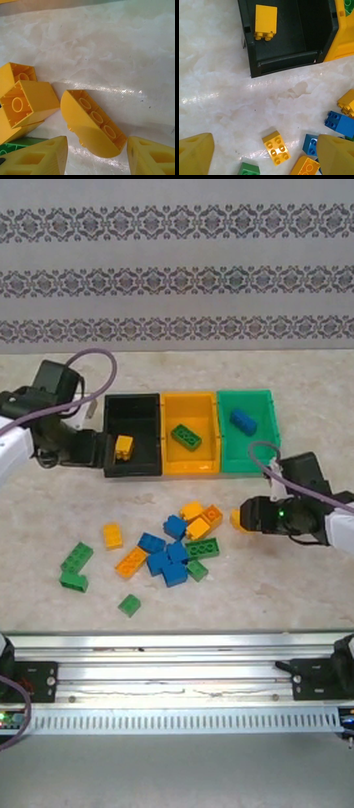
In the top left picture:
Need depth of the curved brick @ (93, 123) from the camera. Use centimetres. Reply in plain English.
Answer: The curved brick @ (93, 123) appears at a camera distance of 10.9 centimetres.
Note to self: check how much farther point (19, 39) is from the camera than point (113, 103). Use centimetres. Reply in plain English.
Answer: The extra depth of point (19, 39) over point (113, 103) is 5.5 centimetres.
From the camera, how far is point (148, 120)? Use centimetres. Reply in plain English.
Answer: From the look of it, point (148, 120) is 12.0 centimetres from the camera.
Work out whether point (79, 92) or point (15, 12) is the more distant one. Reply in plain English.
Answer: Depth comparison of point (79, 92) and point (15, 12): the farther is point (15, 12).
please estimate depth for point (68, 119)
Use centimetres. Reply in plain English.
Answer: The range from the camera to point (68, 119) is 11.9 centimetres.
